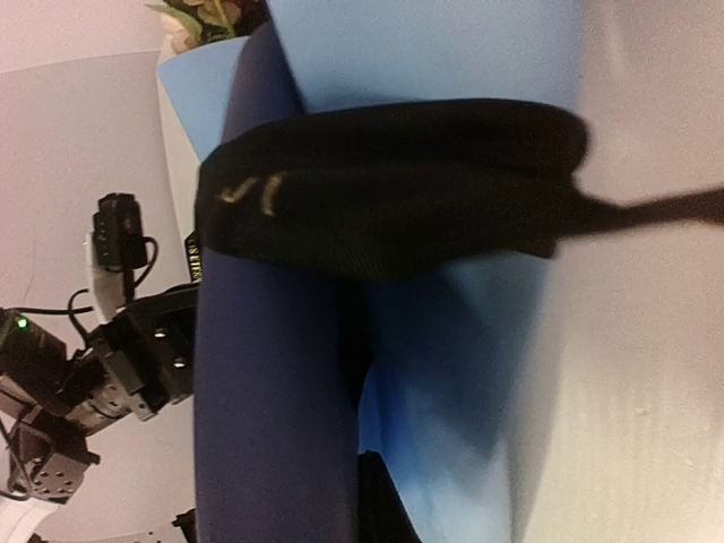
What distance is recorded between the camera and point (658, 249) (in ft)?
0.272

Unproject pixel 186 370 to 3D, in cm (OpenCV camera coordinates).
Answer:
(-10.1, 5.9, 21.5)

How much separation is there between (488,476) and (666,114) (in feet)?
0.509

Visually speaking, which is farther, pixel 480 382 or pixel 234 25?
pixel 234 25

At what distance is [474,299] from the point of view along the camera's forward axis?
12.9 centimetres

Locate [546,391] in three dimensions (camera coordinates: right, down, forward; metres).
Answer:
(0.069, 0.043, 0.123)

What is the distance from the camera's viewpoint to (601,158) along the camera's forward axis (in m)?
0.091

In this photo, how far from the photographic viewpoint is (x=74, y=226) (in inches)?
20.54

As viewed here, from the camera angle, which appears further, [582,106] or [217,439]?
[582,106]

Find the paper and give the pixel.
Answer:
(453, 339)

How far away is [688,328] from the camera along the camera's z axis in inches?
3.09

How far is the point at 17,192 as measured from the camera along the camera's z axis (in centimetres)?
46.8

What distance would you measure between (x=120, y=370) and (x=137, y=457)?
51.0 cm

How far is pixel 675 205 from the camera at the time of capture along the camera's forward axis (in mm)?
76

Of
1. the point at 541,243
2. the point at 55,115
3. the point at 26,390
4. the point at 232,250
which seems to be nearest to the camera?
the point at 232,250

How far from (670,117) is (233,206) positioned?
112 millimetres

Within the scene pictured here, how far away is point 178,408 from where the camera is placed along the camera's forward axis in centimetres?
61.4

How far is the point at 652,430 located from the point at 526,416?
0.166 ft

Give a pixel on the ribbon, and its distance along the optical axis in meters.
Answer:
(385, 188), 0.090 meters
